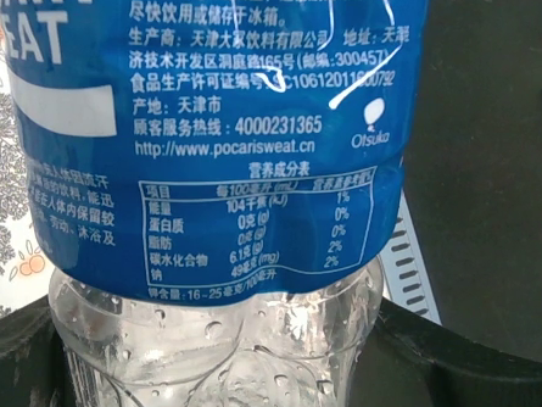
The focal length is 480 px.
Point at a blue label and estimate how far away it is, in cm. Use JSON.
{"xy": [214, 73], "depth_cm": 5.4}
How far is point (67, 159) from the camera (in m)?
0.062
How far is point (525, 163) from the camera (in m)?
0.449
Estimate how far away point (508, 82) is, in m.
0.459
